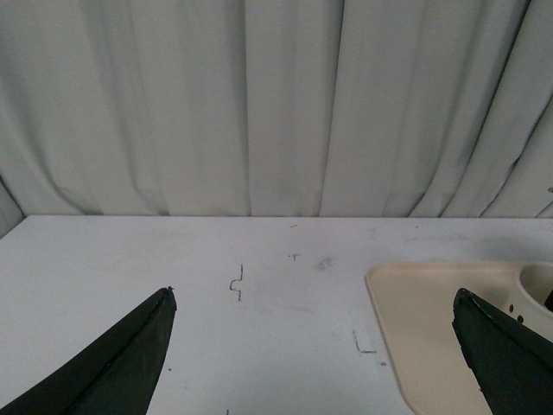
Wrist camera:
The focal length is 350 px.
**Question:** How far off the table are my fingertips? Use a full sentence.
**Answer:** The tool tip's height over the table is 0.250 metres.

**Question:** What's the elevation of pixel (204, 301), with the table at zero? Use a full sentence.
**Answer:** Relative to the table, the height of pixel (204, 301) is 0.000 metres.

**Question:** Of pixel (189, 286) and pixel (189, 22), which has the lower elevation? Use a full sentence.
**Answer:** Of pixel (189, 286) and pixel (189, 22), pixel (189, 286) is lower.

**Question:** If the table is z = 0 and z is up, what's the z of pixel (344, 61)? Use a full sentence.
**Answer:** Pixel (344, 61) is 0.266 metres above the table.

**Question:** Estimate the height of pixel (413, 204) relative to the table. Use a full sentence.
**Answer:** Relative to the table, the height of pixel (413, 204) is 0.034 metres.

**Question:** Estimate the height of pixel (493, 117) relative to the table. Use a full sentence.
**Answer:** Pixel (493, 117) is 0.195 metres above the table.

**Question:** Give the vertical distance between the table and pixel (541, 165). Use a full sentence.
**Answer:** Pixel (541, 165) is 0.119 metres above the table.

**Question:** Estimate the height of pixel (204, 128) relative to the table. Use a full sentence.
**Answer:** Relative to the table, the height of pixel (204, 128) is 0.172 metres.

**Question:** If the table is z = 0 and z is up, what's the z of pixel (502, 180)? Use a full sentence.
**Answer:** Relative to the table, the height of pixel (502, 180) is 0.089 metres.

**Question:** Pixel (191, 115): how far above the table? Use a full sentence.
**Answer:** Relative to the table, the height of pixel (191, 115) is 0.191 metres.

